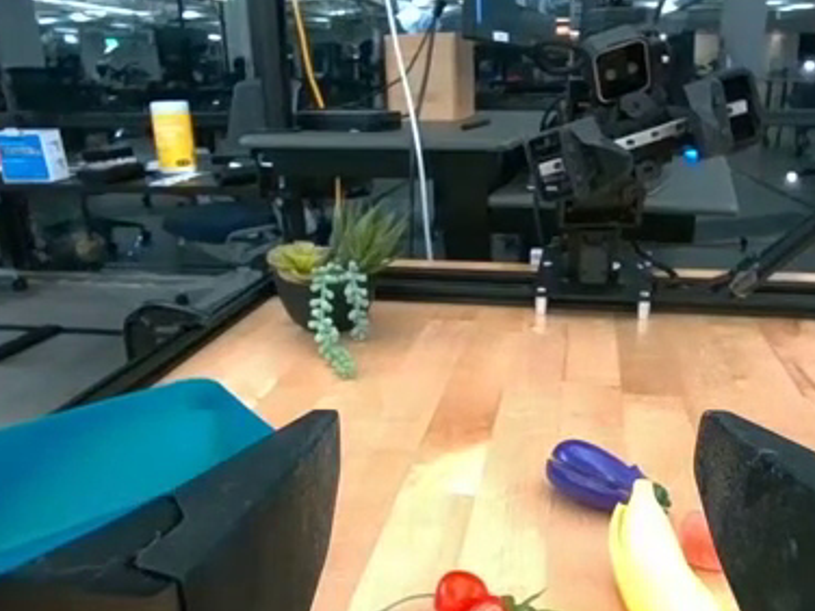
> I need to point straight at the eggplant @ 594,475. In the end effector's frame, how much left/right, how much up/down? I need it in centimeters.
6.6 to the right, 16.3 down
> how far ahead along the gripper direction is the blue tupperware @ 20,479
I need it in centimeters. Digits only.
23.1
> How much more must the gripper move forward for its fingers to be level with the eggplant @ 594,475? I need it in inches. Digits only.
9.8
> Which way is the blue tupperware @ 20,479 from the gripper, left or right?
left
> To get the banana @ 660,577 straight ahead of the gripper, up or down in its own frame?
down
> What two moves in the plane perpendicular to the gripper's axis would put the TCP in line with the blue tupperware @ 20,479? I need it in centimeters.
25.1 to the left, 15.6 down
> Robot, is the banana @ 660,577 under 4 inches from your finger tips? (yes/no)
No.
